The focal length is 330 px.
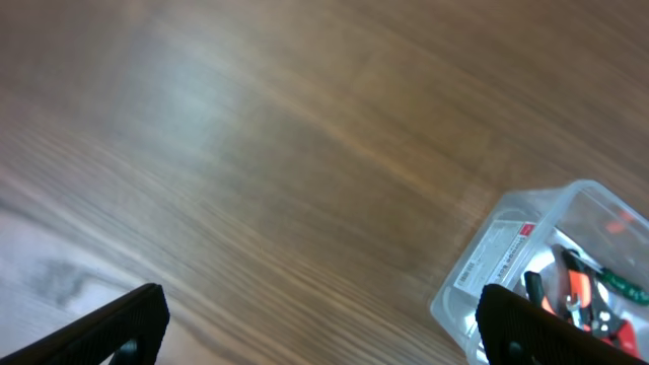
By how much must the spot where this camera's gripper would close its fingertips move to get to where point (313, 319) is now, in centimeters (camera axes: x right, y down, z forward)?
(-1.1, 10.4, 23.8)

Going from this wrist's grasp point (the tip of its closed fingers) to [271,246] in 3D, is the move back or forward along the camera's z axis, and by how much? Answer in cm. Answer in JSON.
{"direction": "forward", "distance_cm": 23.3}

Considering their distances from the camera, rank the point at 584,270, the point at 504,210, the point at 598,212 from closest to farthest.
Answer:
1. the point at 598,212
2. the point at 504,210
3. the point at 584,270

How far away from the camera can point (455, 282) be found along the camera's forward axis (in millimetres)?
327

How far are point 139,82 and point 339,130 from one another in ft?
0.652

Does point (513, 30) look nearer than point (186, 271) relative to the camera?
No

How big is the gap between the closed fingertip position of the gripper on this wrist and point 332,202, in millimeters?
242

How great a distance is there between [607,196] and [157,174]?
39.4 centimetres

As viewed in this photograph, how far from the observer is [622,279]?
1.184ft

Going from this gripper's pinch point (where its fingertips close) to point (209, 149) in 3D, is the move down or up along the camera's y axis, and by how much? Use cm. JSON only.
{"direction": "up", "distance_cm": 6.7}

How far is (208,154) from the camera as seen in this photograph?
1.052 feet

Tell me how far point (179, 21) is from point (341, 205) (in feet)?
0.790

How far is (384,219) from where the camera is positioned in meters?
0.344

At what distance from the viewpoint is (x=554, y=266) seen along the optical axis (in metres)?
0.368

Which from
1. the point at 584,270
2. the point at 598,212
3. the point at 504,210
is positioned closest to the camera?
the point at 598,212

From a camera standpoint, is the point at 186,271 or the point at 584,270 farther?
the point at 584,270

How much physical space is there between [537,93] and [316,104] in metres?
0.253

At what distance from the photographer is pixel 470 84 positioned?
0.360 m

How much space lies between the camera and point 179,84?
0.318m

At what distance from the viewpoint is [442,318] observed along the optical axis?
0.319 m

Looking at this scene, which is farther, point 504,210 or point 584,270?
point 584,270

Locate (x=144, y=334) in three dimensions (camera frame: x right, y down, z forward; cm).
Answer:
(-4.7, 3.9, 8.4)

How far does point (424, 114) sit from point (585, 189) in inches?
6.23

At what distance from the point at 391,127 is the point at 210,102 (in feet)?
0.608

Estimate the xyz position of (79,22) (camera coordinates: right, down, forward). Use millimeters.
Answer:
(-233, -152, 307)

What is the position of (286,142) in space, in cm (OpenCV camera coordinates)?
(-4.0, -4.1, 33.1)

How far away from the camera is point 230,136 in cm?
32.4
